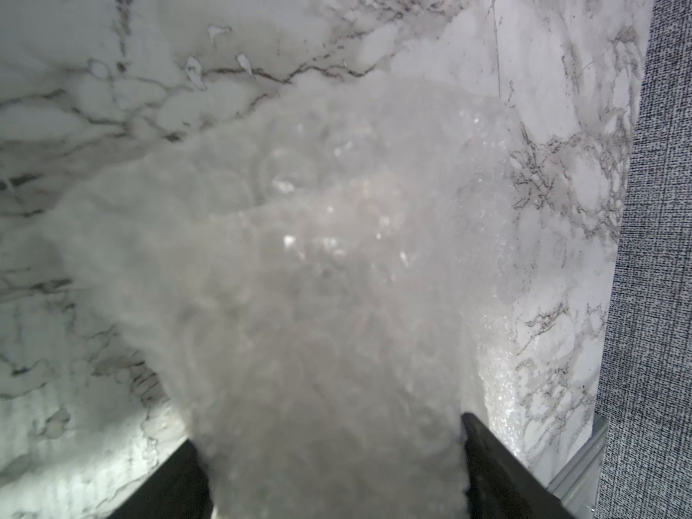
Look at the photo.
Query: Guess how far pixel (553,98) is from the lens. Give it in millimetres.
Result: 247 mm.
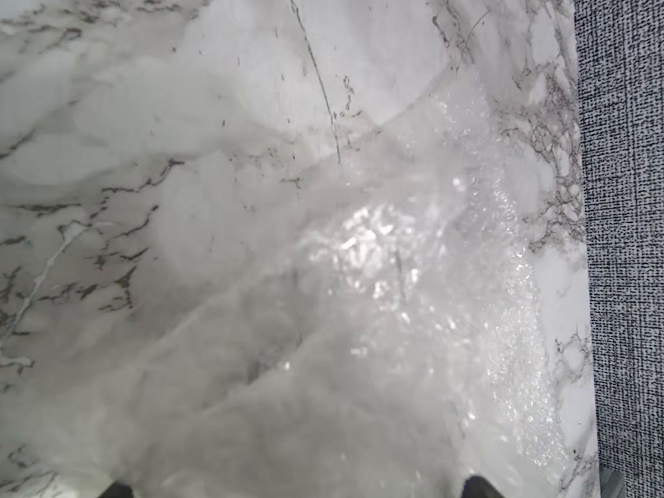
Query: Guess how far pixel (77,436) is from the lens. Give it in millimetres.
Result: 93 mm.
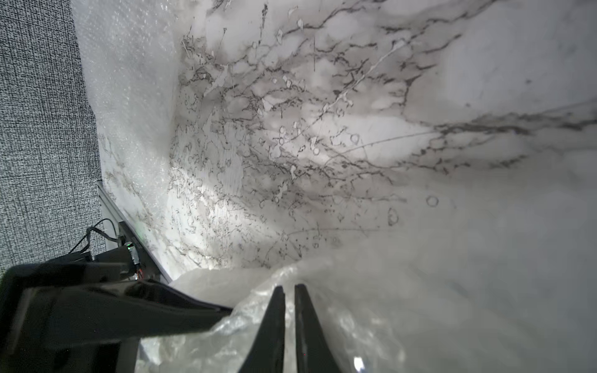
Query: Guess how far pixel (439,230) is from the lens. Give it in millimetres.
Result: 109 mm.
